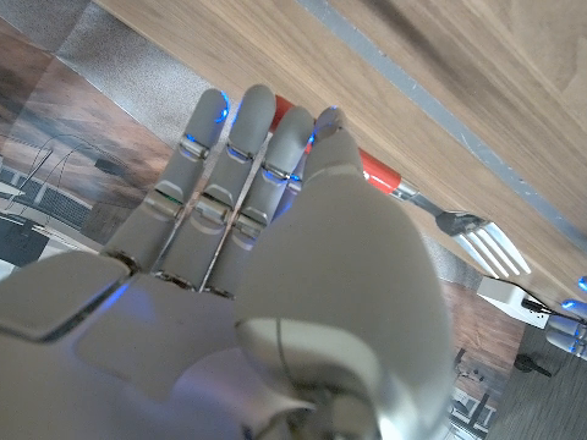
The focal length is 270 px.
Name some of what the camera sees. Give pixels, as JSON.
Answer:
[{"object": "fork", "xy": [456, 220]}]

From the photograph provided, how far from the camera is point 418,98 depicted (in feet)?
0.847

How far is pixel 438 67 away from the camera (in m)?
0.220

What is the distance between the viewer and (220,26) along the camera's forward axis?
29.0 cm

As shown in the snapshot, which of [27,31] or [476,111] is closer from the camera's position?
[476,111]

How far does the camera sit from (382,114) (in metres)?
0.302

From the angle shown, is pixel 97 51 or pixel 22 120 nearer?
pixel 22 120

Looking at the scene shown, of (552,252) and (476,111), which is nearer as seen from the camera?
(476,111)

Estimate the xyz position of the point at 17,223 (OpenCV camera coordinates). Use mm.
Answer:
(-417, 4, 369)

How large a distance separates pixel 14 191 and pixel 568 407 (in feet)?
7.262

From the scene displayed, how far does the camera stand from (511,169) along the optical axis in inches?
11.45

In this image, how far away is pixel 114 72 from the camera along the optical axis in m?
0.381

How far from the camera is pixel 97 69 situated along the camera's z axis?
372 millimetres

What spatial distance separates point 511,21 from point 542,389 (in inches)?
78.11

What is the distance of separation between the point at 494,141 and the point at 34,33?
57.9 cm

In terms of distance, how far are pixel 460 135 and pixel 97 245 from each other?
51.0 centimetres

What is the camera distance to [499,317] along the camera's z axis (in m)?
0.801

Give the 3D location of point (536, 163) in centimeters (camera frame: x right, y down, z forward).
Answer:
(21.5, -4.7, 26.8)
